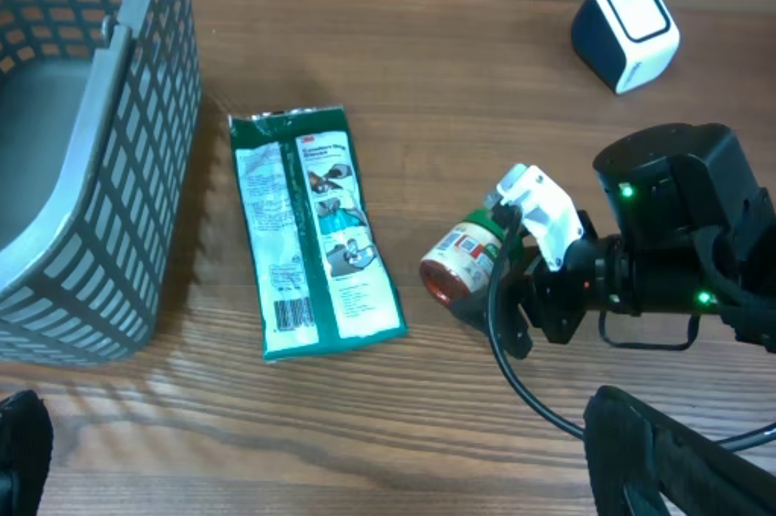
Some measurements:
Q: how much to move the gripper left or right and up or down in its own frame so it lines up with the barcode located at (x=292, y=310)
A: 3.5 cm left / 19.3 cm down
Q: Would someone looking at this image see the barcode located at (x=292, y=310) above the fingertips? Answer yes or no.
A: yes
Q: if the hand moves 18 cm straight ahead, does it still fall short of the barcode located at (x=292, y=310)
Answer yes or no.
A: yes
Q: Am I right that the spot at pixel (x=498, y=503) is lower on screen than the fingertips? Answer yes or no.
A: yes
